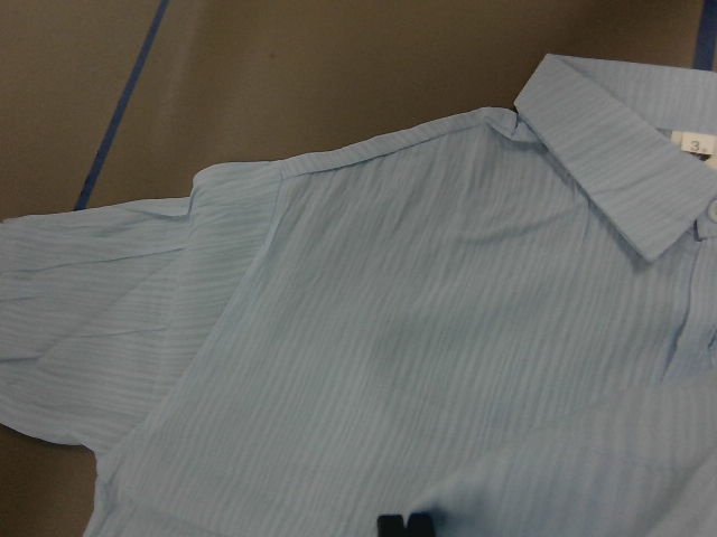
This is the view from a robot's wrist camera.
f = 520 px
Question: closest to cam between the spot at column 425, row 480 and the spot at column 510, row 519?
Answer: the spot at column 510, row 519

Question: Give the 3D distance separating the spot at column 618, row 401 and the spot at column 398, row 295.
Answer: 12.9 cm

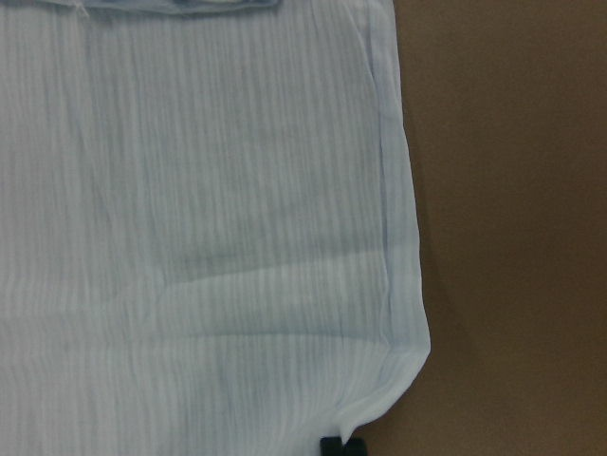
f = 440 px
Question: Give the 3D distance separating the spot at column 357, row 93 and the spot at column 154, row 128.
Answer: 10.2 cm

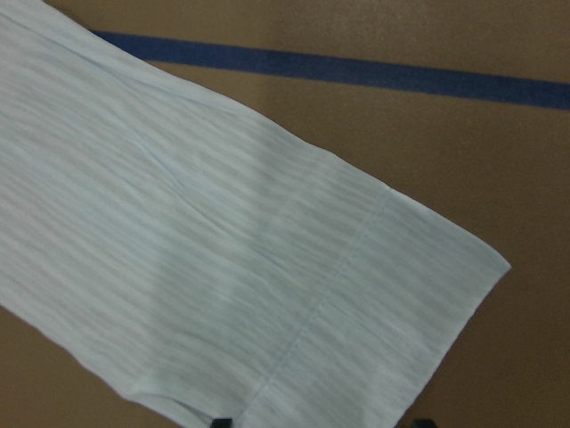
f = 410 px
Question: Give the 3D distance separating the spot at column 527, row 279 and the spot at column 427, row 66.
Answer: 9.0 cm

